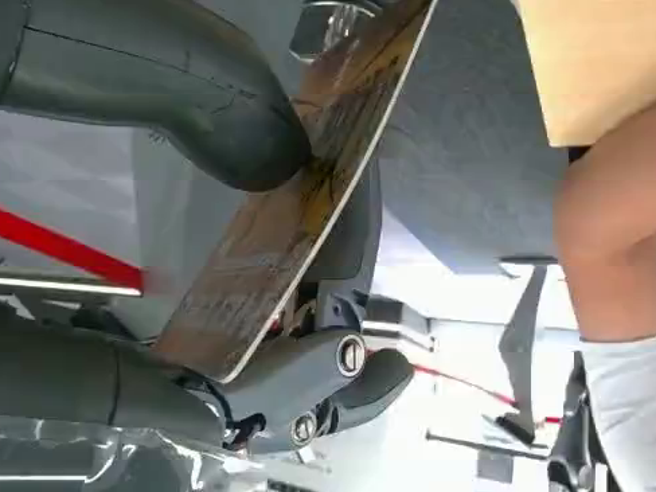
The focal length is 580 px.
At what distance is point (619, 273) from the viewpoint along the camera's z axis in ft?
1.781

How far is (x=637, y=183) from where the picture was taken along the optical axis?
1.452 ft

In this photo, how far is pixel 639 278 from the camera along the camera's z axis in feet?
1.789

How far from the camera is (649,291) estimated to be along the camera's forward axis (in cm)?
55.2

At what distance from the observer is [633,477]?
627 millimetres
